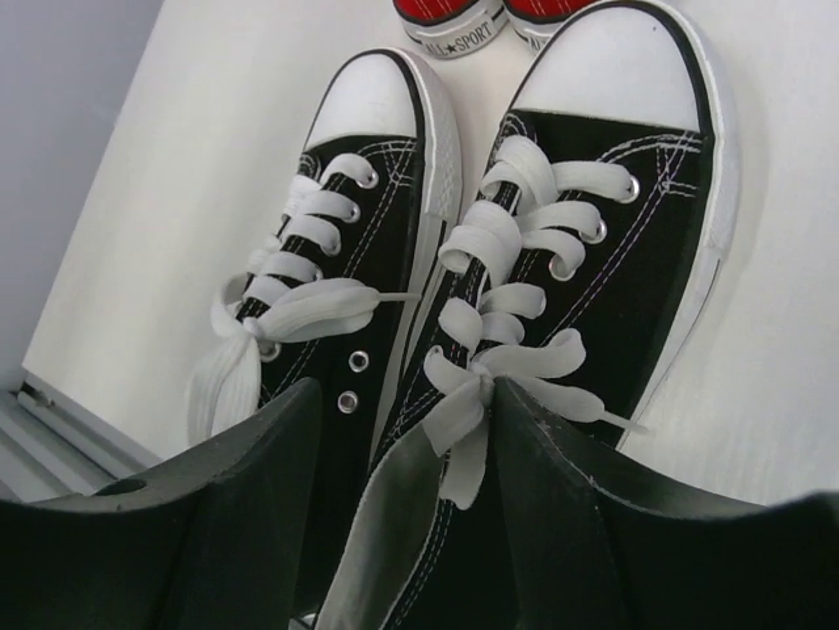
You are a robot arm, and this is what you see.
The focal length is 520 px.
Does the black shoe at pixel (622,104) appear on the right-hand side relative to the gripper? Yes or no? yes
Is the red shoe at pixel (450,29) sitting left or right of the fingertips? The red shoe at pixel (450,29)? right.
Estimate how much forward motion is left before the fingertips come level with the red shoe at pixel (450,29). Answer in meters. That'd be 0.18 meters.
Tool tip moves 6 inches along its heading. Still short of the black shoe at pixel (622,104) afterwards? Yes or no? no
